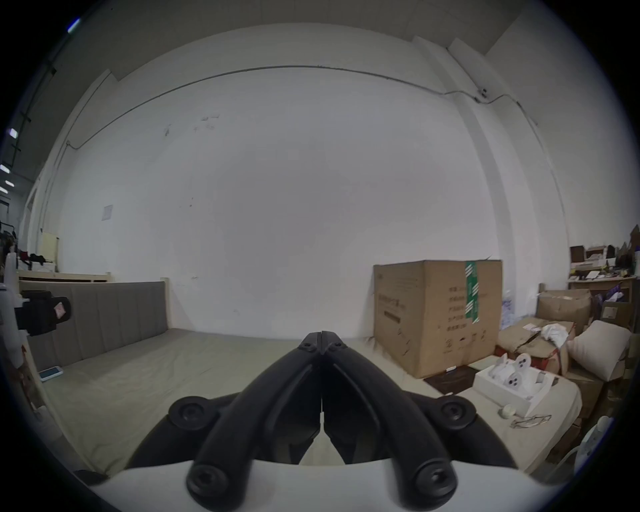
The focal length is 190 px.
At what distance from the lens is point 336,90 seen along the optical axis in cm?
138.5

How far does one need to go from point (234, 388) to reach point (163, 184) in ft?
5.433

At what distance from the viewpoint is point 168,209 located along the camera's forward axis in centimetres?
118.9

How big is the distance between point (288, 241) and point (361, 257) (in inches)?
19.95

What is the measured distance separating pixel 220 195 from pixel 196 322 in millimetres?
953

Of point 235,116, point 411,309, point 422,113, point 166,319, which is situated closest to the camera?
point 411,309

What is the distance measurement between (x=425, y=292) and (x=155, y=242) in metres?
1.830

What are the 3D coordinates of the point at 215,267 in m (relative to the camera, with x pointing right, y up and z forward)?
(-0.725, -0.076, 1.191)

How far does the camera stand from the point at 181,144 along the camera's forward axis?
1.239 metres

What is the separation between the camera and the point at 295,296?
1.215 m

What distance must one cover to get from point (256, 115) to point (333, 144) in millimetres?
749

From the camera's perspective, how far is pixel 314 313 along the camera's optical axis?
1.214 m

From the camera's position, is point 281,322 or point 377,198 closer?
point 281,322

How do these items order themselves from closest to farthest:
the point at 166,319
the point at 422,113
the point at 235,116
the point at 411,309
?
the point at 411,309 → the point at 166,319 → the point at 235,116 → the point at 422,113

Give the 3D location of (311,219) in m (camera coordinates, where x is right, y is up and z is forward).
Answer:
(-0.055, 0.252, 1.268)

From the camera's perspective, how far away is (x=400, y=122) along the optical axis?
1.397 meters

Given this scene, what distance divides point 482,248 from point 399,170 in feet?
3.574

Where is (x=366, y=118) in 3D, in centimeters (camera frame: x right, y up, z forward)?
(41.8, 123.8, 137.3)

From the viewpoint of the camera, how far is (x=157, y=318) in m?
0.953

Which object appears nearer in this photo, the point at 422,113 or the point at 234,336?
the point at 234,336

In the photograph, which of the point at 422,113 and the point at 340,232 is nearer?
the point at 340,232

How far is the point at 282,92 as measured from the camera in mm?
1348

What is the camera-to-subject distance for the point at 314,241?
4.122 feet
